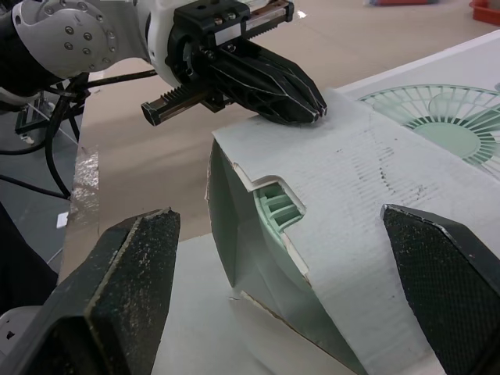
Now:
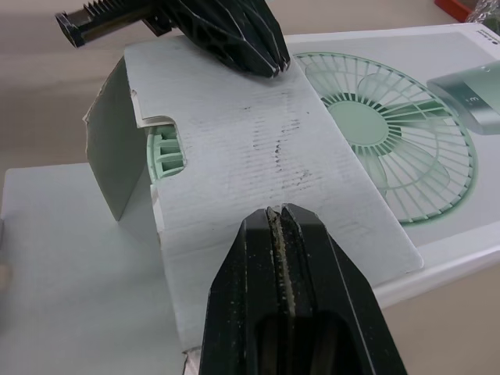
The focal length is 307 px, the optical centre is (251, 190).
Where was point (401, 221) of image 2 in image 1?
out of view
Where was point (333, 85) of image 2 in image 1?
[406, 114]
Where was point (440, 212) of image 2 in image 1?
out of view
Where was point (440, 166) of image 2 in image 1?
out of view
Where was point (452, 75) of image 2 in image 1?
out of view
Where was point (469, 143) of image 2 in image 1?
out of view
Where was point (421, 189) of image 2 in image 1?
out of view
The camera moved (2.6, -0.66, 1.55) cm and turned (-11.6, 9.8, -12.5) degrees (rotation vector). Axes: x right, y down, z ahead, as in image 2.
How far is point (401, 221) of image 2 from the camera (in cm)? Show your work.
Same point in image 1: out of view, so can't triangulate
Estimated depth ~ 10.8 cm
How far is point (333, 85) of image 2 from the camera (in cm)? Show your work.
Same point in image 1: (406, 114)
Lens distortion: small
Without the rotation = (406, 114) rotated by (11.6, -9.8, 12.5) degrees = (371, 83)
Disparity in x = 371 - 333 = 38 px
Pixels from centre = 371 - 251 = 120 px
Depth = (focal length * move right - pixels from centre * move ahead) / disparity = (307 * 2.6 - 120 * 1.55) / 38 = (798.2 - 186) / 38 = 612.2 / 38 = 16.1 cm
